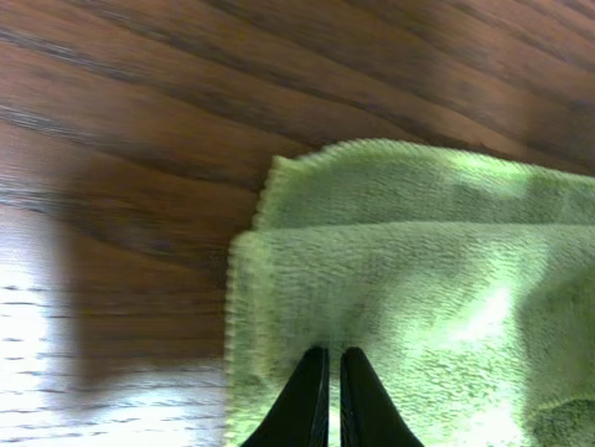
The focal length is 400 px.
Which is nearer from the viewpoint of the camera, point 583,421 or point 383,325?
point 383,325

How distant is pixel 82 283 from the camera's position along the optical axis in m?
0.09

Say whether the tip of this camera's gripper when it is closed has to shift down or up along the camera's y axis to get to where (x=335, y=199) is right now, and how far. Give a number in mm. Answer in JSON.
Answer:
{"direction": "up", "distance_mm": 40}

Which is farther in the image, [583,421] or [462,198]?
[583,421]

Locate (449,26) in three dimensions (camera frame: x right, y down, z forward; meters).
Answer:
(0.040, -0.052, 0.102)

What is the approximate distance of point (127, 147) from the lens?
3.35 inches

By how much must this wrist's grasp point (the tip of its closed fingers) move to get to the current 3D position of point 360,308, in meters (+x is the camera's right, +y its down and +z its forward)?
(0.008, -0.013, 0.005)

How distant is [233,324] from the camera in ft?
0.32

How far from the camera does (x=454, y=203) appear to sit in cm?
11.1

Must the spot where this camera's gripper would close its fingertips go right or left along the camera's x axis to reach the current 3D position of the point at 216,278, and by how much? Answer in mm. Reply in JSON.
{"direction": "left", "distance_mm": 26}

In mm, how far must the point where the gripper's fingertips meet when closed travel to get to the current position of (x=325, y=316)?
12

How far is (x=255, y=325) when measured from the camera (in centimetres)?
9.7

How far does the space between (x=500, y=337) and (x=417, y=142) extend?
0.06 meters

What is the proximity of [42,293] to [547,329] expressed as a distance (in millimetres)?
135

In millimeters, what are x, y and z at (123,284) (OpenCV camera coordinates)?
(-37, 13, 90)

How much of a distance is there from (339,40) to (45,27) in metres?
0.06

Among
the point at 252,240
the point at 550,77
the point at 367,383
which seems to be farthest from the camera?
the point at 550,77

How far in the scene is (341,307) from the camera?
0.10 metres

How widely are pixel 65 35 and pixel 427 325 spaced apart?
0.339 feet

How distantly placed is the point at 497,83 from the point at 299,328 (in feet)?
0.29

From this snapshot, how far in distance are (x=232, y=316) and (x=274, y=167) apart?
0.120ft

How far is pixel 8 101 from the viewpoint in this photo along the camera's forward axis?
78 mm

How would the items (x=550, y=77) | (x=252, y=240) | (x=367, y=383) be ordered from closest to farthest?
(x=367, y=383) → (x=252, y=240) → (x=550, y=77)

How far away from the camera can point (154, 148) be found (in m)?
0.09

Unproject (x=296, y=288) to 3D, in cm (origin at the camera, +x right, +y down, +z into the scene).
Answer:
(0.0, 1.5, 9.5)

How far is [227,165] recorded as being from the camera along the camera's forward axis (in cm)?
9.2
